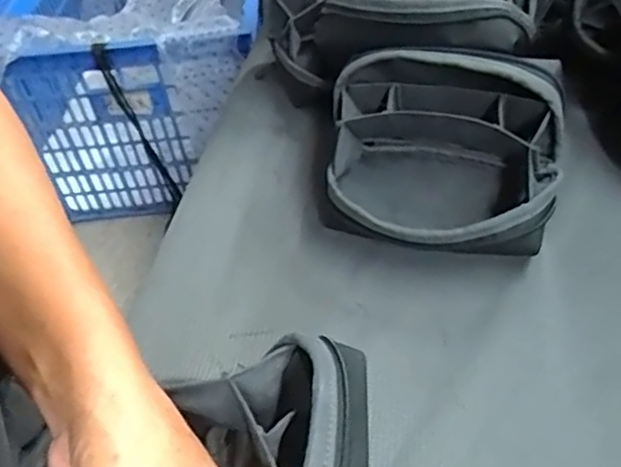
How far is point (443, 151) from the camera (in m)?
0.405
